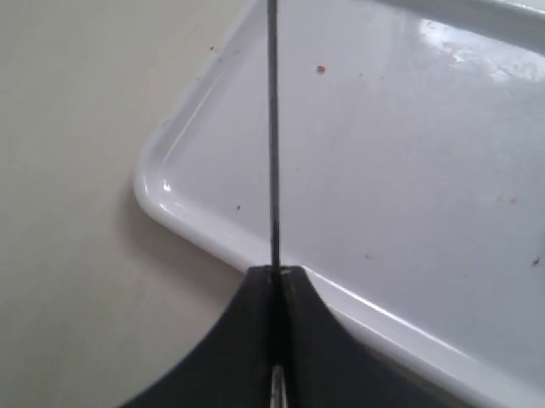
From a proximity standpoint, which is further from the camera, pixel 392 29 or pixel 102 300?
pixel 392 29

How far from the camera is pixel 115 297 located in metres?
0.20

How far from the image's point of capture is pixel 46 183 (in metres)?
0.23

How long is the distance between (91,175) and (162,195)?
0.05 m

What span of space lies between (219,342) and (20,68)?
0.863 feet

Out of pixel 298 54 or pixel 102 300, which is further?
pixel 298 54

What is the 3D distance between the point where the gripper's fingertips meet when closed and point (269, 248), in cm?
8.0

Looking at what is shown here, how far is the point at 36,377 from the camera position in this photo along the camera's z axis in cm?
19.2

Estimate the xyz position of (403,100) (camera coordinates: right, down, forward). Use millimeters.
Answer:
(70, -45, 223)

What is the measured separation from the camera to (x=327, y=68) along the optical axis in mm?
237

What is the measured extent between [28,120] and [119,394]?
0.17 m

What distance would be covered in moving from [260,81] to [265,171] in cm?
5.7

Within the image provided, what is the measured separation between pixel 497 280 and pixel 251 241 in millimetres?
110

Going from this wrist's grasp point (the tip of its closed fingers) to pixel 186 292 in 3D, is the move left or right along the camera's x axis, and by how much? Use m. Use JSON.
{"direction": "left", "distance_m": 0.042}

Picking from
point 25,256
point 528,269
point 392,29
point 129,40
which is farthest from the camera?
point 129,40

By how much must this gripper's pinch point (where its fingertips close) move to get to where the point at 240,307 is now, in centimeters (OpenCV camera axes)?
(-0.8, -0.5, -2.8)

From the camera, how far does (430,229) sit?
19.5 cm

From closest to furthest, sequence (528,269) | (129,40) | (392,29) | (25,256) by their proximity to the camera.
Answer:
(528,269) → (25,256) → (392,29) → (129,40)

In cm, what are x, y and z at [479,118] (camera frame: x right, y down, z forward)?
(10.5, -3.4, 21.3)

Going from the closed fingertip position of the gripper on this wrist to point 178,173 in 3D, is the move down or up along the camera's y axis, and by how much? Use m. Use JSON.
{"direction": "up", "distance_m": 0.038}

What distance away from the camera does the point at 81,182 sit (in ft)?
0.75

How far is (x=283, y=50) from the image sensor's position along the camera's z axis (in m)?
0.25

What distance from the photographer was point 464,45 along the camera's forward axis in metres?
0.23

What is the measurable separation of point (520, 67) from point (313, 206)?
5.20 inches

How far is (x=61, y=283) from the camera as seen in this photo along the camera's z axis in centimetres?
20.8

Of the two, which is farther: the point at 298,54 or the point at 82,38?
the point at 82,38

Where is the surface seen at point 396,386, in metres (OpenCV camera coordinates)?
(0.019, 0.030, 0.063)
